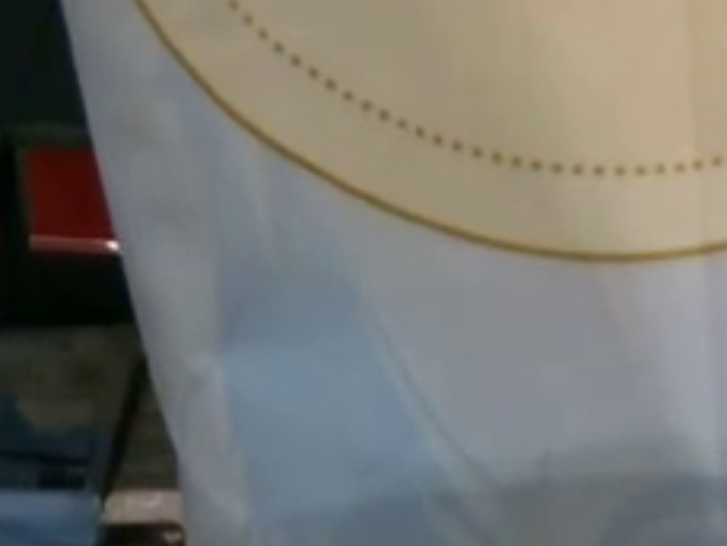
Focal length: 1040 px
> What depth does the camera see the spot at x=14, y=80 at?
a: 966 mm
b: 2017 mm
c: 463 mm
c
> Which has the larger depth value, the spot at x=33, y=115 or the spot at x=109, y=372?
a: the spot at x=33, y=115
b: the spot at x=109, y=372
b
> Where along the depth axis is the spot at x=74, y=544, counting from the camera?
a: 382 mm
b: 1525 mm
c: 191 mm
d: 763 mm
d
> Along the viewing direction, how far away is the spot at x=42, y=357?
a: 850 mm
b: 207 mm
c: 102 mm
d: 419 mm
a
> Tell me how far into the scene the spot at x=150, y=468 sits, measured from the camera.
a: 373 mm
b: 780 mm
b
